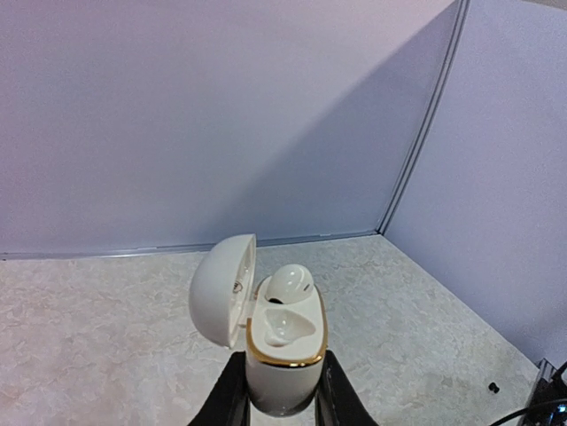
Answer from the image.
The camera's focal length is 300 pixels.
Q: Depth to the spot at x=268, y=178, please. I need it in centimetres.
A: Approximately 70.6 centimetres.
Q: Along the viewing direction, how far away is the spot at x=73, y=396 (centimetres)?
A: Around 27.8 centimetres.
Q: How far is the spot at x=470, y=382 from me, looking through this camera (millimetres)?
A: Estimated at 472 millimetres.
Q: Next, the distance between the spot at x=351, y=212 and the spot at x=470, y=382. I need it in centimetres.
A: ~61.1 centimetres
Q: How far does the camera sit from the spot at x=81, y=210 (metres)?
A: It's roughly 0.501 metres from the lens.
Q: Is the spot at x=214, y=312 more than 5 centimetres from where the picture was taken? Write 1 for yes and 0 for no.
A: 1
